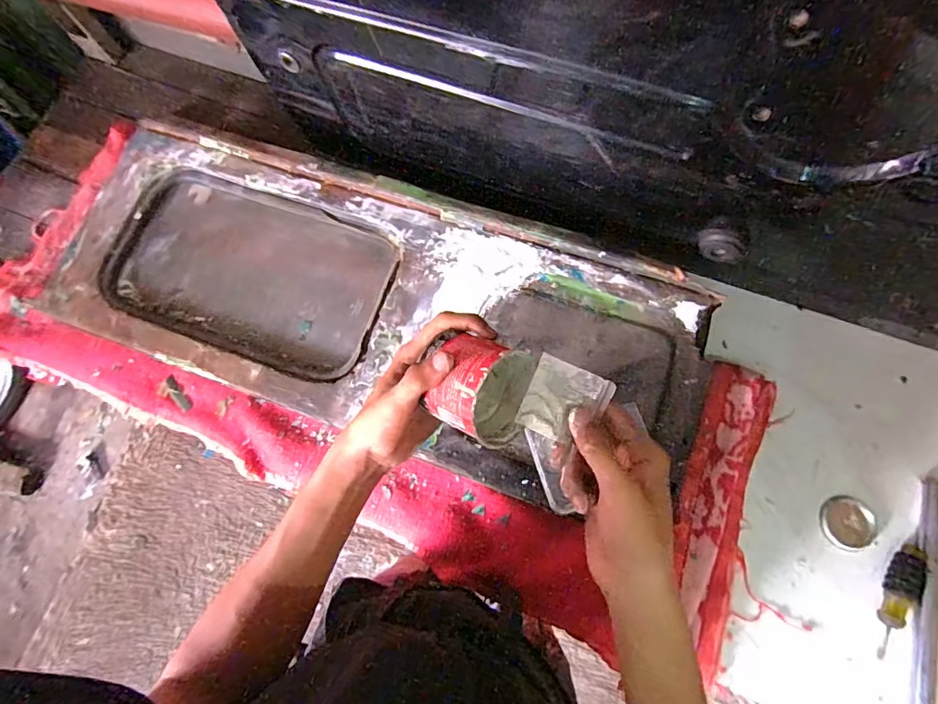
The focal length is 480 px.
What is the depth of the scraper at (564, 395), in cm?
33.4
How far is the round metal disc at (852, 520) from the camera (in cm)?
67.7
